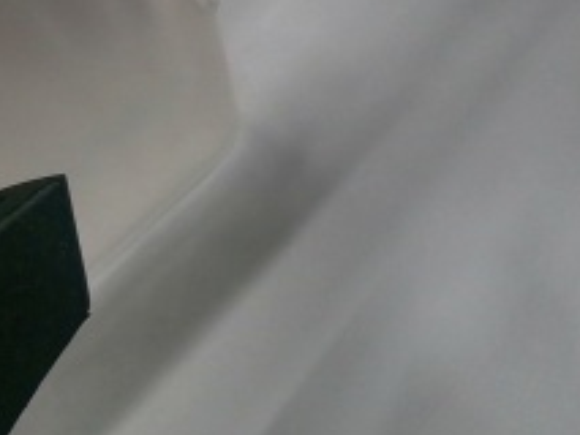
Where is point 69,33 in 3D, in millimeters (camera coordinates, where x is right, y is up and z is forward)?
(-44, 37, 123)

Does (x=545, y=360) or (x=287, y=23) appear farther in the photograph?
(x=287, y=23)

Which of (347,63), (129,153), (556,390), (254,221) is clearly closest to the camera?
(556,390)

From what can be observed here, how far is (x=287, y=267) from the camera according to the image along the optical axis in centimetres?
16.4

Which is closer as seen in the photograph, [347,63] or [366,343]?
[366,343]

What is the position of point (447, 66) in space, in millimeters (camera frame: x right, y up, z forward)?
(54, 51, 196)

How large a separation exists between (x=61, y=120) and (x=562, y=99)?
0.143m

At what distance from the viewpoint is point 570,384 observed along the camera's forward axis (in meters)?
0.131

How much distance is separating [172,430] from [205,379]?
14 mm

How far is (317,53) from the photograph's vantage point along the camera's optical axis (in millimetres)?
213

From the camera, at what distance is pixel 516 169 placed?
167mm

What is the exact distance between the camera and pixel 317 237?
0.551 feet

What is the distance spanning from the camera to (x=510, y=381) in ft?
0.440

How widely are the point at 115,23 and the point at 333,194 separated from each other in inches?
3.02

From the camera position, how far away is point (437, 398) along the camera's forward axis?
13.6 centimetres

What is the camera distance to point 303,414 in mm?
141

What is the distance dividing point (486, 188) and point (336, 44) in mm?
83

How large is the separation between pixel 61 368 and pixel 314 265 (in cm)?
7.3

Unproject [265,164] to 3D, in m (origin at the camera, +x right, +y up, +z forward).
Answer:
(-0.007, 0.017, 0.188)

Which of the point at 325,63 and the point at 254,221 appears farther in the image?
the point at 325,63

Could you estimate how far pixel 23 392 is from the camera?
74 millimetres

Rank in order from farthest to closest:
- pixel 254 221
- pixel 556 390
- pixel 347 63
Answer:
1. pixel 347 63
2. pixel 254 221
3. pixel 556 390

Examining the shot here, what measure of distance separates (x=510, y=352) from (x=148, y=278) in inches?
3.93
